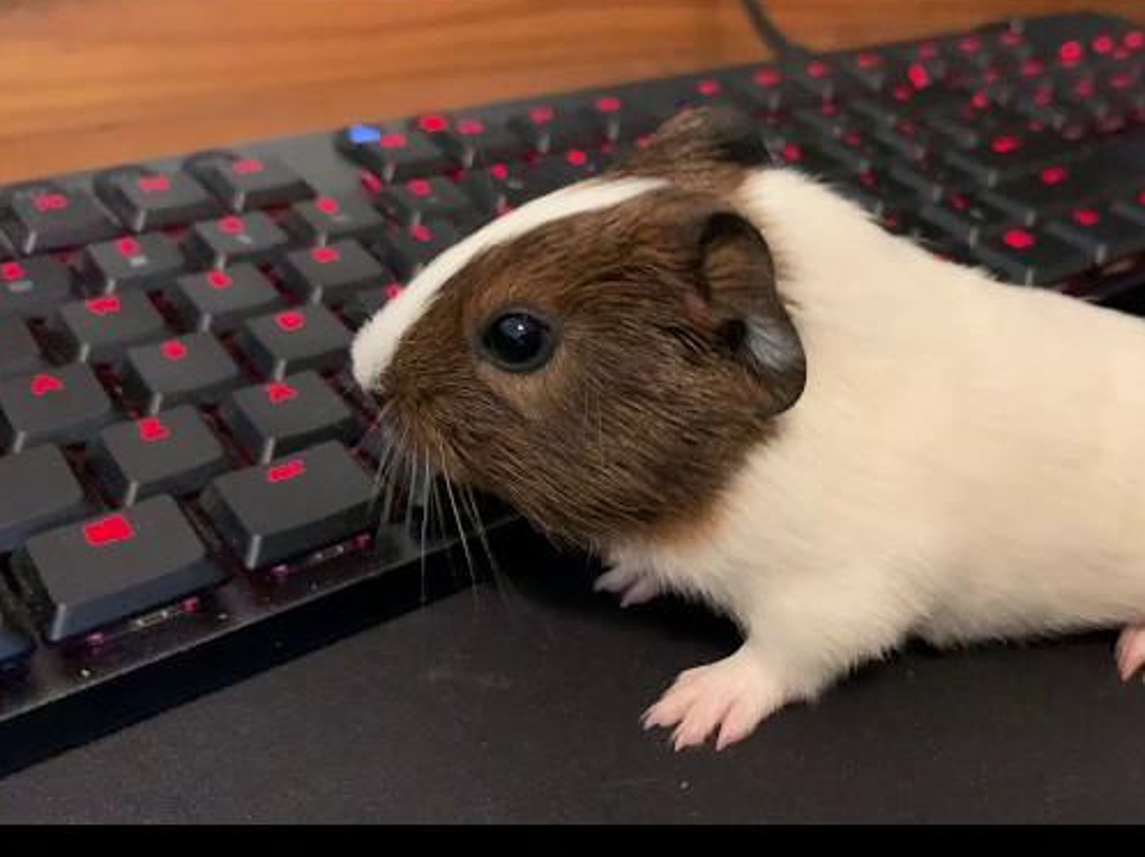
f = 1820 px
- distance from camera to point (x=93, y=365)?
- In camera coordinates, point (x=93, y=365) has a depth of 24.1 centimetres.
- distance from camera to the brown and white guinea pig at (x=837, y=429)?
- In camera coordinates, the brown and white guinea pig at (x=837, y=429) has a depth of 23.9 centimetres.
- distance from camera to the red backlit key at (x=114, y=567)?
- In camera coordinates, the red backlit key at (x=114, y=567) has a depth of 21.0 centimetres.
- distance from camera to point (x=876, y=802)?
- In camera coordinates, point (x=876, y=802) has a depth of 21.6 centimetres.
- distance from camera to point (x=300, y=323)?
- In camera coordinates, point (x=300, y=323) has a depth of 25.3 centimetres.
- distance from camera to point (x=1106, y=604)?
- In camera coordinates, point (x=1106, y=604) has a depth of 24.8 centimetres.
